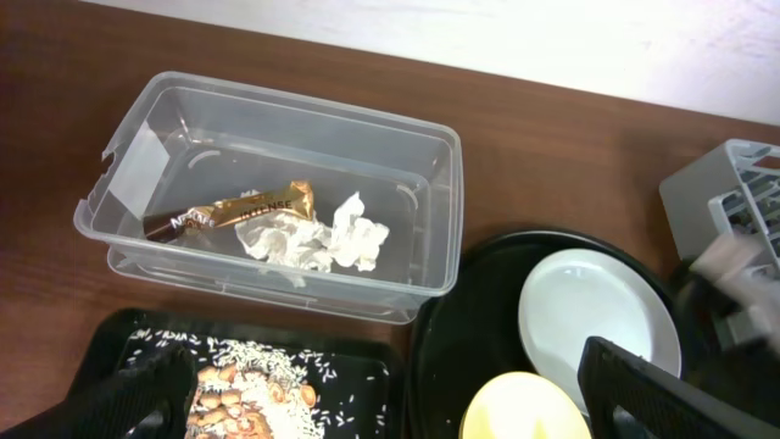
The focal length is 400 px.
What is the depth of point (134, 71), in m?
0.518
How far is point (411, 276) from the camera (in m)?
0.444
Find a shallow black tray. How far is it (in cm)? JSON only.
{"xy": [361, 360], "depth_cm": 39.4}
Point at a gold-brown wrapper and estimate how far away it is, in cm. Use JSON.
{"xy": [290, 200], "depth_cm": 40.5}
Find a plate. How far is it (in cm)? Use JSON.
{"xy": [586, 298], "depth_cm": 46.4}
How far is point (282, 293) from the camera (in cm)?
40.2
